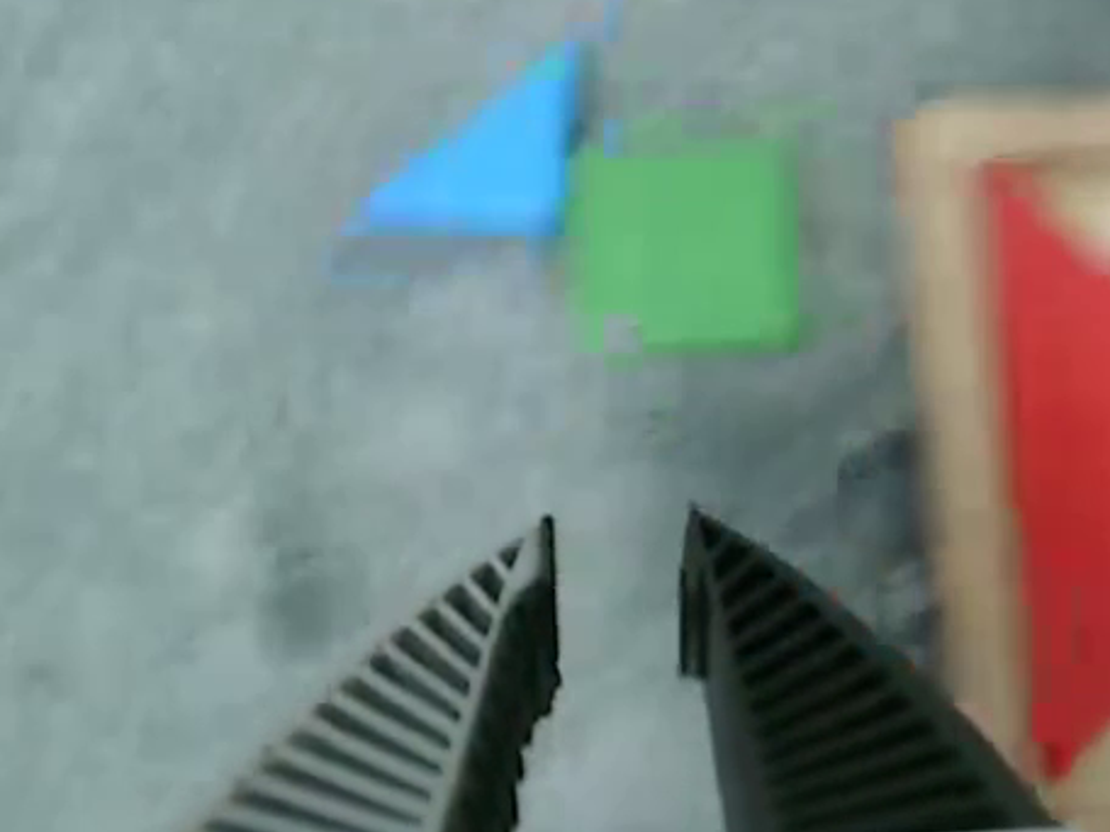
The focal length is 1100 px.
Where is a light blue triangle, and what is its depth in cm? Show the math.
Position in the image: (490, 161)
Edge pixels: (457, 126), (544, 237)
Span in the image = √((544 - 457)² + (237 - 126)²) = 141 px
True span ≈ 2.0 cm
Depth = focal length × true span / span in the image = 1100 × 2.0 / 141 = 15.6 cm
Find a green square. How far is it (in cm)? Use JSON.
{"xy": [687, 246], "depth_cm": 15.1}
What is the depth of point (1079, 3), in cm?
16.1
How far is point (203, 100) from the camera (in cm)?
16.5
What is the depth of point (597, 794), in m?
0.154
